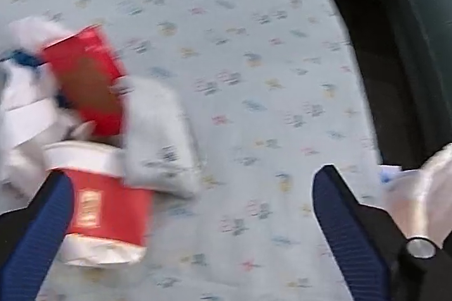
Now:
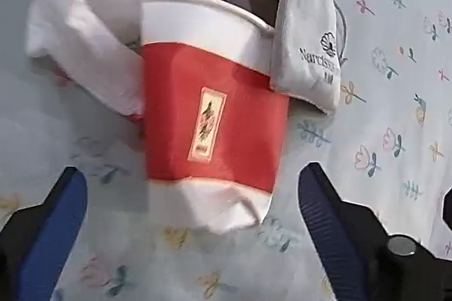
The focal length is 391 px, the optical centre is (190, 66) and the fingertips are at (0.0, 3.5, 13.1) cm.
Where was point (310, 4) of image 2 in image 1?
[147, 133]
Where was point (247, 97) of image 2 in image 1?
[115, 191]
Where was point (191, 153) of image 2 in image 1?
[79, 224]
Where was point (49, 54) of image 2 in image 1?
[10, 181]
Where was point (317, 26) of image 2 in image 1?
[155, 145]
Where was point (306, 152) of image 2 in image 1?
[178, 223]
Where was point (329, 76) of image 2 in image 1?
[169, 173]
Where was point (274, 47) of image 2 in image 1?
[125, 161]
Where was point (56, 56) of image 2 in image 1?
[12, 182]
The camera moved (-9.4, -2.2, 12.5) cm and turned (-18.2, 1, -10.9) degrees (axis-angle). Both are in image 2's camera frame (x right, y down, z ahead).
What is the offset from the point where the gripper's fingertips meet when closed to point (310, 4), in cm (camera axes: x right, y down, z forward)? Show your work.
Same point in image 1: (147, 133)
Lens distortion: small
Without the rotation = (147, 133) rotated by (18.2, -1, 10.9) degrees = (140, -2)
Parallax in x = 140 - 310 = -170 px
Pixels from centre = 140 - 190 = -50 px
Depth = (focal length * move right - pixels from centre * move ahead) / parallax = (391 * (-9.4) - (-50) * 12.5) / (-170) = (-3675.4 - (-625)) / (-170) = -3050.4 / (-170) = 17.9 cm
Right of the camera ~ 5.7 cm
Down from the camera ~ -3.0 cm
Offset = (right, down, depth) - fingertips = (5.7, -3.0, 17.9) - (0.0, 3.5, 13.1) = (5.7, -6.5, 4.8) cm
Between the fingers? no
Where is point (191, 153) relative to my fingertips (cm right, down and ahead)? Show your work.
Same point in image 1: (79, 224)
Lens distortion: too large to triangulate
Estimated depth ~ 14.2 cm
Right of the camera = (x - centre x) * depth / focal length = (191 - 190) * 14.2 / 391 = 0.0 cm
Down from the camera = (y - centre y) * depth / focal length = (153 - 66) * 14.2 / 391 = 3.2 cm
Offset = (right, down, depth) - fingertips = (0.0, 3.2, 14.2) - (0.0, 3.5, 13.1) = (0.0, -0.3, 1.1) cm
Between the fingers? maybe
